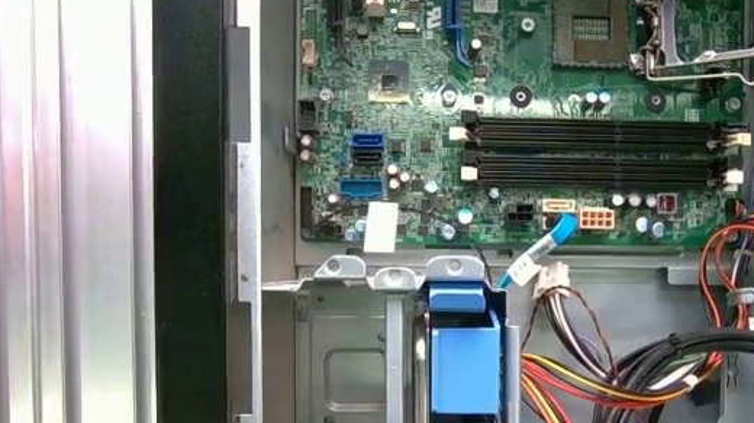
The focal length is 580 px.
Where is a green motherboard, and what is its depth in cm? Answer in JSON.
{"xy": [470, 91], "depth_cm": 31.2}
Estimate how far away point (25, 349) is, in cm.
32.5
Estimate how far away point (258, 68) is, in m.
0.160
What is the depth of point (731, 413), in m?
0.280
